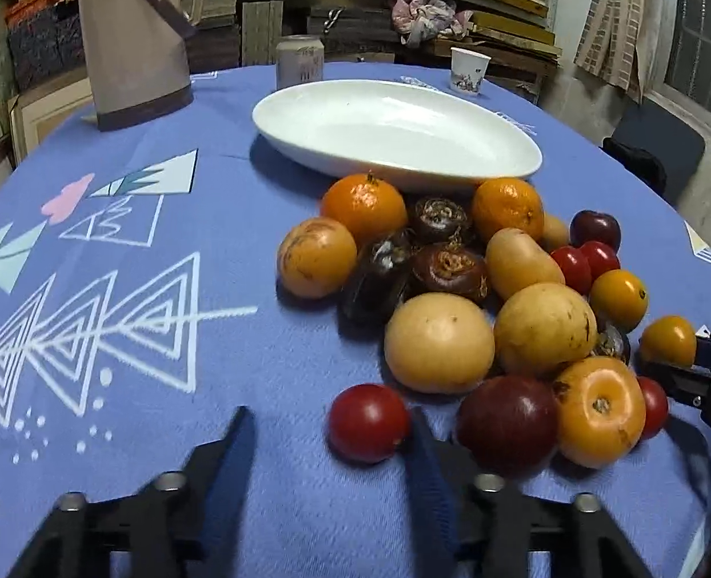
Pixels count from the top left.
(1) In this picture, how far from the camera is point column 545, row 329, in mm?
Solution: It's about 117 mm away.
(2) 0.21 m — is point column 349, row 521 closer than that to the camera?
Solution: Yep
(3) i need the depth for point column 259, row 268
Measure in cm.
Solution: It's roughly 17.8 cm from the lens.
